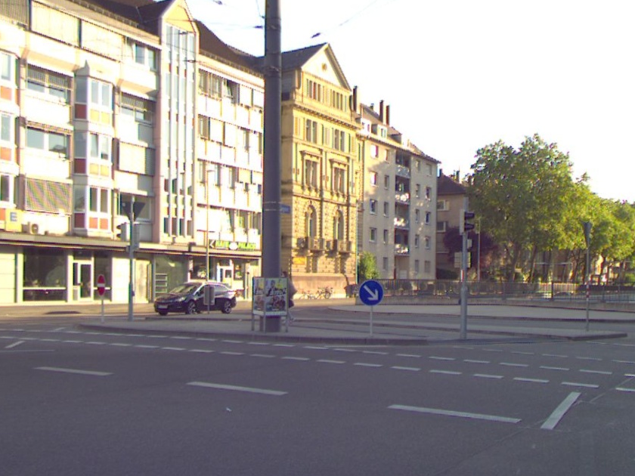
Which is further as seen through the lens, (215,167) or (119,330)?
(215,167)

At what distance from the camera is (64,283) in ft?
137

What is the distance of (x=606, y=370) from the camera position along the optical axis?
42.3ft

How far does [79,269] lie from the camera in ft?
139

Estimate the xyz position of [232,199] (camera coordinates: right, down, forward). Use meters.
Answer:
(-6.26, -2.69, 54.67)

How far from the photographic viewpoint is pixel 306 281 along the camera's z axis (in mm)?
63241

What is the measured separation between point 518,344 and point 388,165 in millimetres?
64413

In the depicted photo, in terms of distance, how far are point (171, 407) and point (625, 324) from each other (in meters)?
22.6

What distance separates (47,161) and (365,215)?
133ft

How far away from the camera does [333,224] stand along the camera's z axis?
223 ft

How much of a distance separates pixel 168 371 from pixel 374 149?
6941cm

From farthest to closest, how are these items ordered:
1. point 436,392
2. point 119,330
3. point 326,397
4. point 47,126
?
point 47,126, point 119,330, point 436,392, point 326,397

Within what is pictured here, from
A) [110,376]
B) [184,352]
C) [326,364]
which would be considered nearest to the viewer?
[110,376]

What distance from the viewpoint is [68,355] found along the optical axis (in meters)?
12.8

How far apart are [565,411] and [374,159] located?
7043 cm

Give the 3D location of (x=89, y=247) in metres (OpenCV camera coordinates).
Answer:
(-13.34, 0.52, 43.23)

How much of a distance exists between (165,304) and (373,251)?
47571mm

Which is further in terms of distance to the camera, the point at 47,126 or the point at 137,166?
the point at 137,166

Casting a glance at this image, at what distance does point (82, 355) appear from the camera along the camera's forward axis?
508 inches

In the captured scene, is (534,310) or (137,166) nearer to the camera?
(534,310)

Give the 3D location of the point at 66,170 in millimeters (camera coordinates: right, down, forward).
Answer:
(-14159, -3660, 41885)

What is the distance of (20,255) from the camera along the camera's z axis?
128ft

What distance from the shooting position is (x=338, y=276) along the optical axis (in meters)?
68.0
